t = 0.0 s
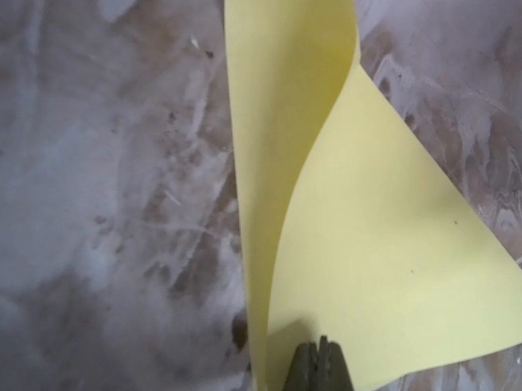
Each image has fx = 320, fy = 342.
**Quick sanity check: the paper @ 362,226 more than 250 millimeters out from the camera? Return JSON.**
{"estimate": false}

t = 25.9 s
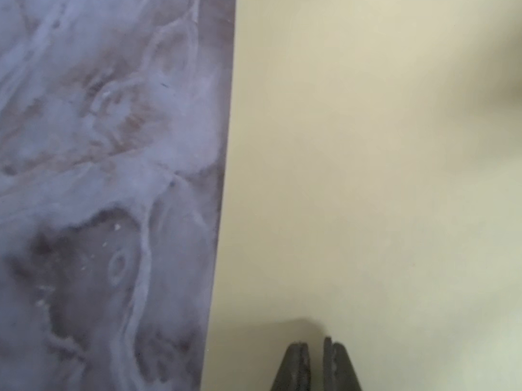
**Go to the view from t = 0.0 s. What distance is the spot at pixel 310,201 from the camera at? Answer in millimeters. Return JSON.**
{"estimate_mm": 97}

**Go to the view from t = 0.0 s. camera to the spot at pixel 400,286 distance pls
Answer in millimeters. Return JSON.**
{"estimate_mm": 107}

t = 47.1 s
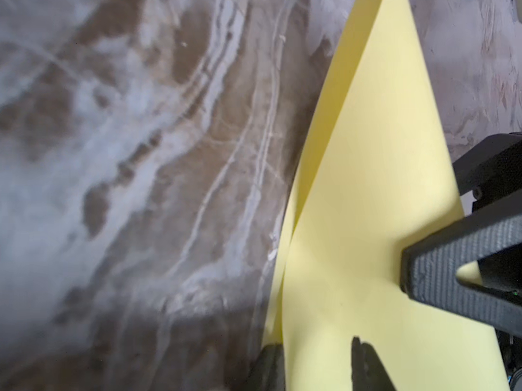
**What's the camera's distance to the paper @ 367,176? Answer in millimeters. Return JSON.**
{"estimate_mm": 95}

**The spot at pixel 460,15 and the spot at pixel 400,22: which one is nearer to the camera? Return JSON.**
{"estimate": "spot at pixel 400,22"}

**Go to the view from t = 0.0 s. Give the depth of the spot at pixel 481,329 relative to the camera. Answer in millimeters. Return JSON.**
{"estimate_mm": 123}

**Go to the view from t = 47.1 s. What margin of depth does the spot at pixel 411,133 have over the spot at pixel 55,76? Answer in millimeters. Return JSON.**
{"estimate_mm": 23}

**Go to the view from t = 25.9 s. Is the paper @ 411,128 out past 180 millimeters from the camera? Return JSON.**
{"estimate": false}

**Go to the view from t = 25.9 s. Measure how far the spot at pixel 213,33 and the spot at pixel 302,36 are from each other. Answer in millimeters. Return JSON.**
{"estimate_mm": 26}

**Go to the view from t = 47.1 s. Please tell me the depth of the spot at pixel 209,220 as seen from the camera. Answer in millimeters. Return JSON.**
{"estimate_mm": 87}

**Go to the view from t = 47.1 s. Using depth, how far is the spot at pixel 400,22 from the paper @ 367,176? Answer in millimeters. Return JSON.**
{"estimate_mm": 44}

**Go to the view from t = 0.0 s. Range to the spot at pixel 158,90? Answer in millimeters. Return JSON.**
{"estimate_mm": 85}

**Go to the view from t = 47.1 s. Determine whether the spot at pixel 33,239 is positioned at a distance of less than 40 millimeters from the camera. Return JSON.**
{"estimate": false}

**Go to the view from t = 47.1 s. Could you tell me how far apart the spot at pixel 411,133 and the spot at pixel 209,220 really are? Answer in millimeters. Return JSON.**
{"estimate_mm": 62}

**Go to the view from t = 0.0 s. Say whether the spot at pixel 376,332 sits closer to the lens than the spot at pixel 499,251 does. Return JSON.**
{"estimate": true}

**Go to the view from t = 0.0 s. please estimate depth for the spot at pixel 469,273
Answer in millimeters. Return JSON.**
{"estimate_mm": 118}

